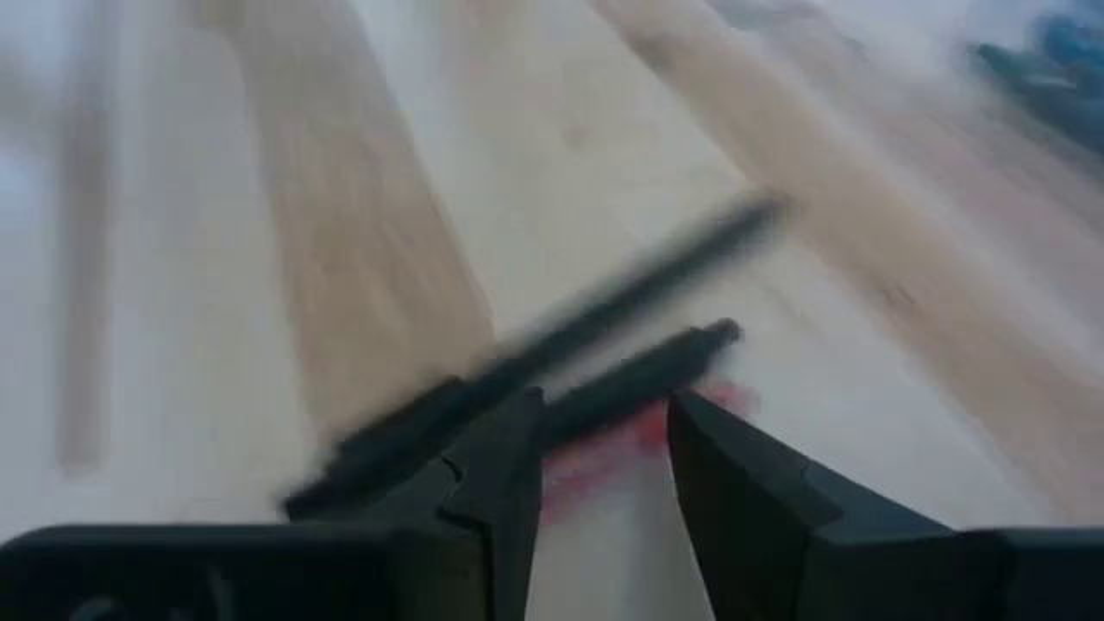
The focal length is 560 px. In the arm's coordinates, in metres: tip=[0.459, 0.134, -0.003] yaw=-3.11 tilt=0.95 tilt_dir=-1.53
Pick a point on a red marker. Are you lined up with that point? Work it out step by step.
Red marker: pixel (604, 439)
Where the gripper would land, going straight down: (602, 437)
Gap right in the picture ~ 0.000 m
Gap up in the picture ~ 0.000 m
Picture right, in the arm's axes = (cos(yaw), sin(yaw)) = (cos(-3.11), sin(-3.11)) = (-1.000, -0.032)
Picture up, in the arm's axes = (-sin(yaw), cos(yaw)) = (0.032, -1.000)
Move = gap right * picture right + gap up * picture up = 0.000 * (-1.000, -0.032) + 0.000 * (0.032, -1.000) = (0.000, 0.000) m
Target = tip + move = (0.459, 0.134) + (0.000, 0.000) = (0.459, 0.134) m
Length of the move = sqrt(0.000**2 + 0.000**2) = 0.000 m
Lined up (within 0.02 m)? 0.000 < 0.02, so yes
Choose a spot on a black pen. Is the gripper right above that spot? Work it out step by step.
Black pen: pixel (535, 354)
Where the gripper would land, going straight down: (602, 437)
Gap right in the picture ~ -0.015 m
Gap up in the picture ~ 0.019 m
Picture right, in the arm's axes = (cos(yaw), sin(yaw)) = (cos(-3.11), sin(-3.11)) = (-1.000, -0.032)
Picture up, in the arm's axes = (-sin(yaw), cos(yaw)) = (0.032, -1.000)
Move = gap right * picture right + gap up * picture up = -0.015 * (-1.000, -0.032) + 0.019 * (0.032, -1.000) = (0.016, -0.019) m
Target = tip + move = (0.459, 0.134) + (0.016, -0.019) = (0.475, 0.115) m
Length of the move = sqrt(0.016**2 + (-0.019)**2) = 0.025 m
Lined up (within 0.02 m)? 0.025 >= 0.02, so no
